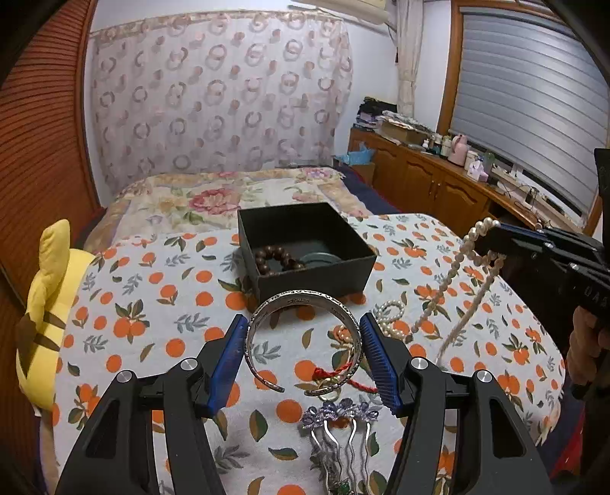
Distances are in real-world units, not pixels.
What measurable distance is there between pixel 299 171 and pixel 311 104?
2.994ft

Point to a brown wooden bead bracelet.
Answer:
[276,261]

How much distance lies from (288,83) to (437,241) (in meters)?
1.917

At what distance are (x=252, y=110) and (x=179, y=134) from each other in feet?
2.097

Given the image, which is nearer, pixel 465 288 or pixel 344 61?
pixel 465 288

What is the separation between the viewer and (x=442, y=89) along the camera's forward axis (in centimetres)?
135.0

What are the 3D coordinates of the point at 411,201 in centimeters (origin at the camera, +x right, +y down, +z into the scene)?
(79.4, -43.0, 157.4)

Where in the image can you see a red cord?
(336, 371)

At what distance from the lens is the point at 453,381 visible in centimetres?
6.6

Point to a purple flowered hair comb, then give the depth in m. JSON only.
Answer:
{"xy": [339, 419], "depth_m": 0.159}

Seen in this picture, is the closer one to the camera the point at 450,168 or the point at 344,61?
the point at 450,168

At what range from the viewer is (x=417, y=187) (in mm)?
1495

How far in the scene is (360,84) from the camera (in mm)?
1762

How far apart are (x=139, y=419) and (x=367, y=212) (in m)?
1.091

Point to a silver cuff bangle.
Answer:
[301, 337]

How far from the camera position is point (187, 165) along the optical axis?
5.663ft

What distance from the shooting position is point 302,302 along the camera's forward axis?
0.138m

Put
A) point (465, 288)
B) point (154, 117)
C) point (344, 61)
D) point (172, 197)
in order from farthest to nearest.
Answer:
point (344, 61)
point (154, 117)
point (172, 197)
point (465, 288)

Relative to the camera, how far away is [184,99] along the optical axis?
1363mm

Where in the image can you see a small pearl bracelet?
[391, 308]

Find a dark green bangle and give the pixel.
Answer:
(319, 259)

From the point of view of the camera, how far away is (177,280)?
0.256 metres

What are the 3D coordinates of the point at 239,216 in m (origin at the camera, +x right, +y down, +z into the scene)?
(-0.079, -0.051, 0.272)
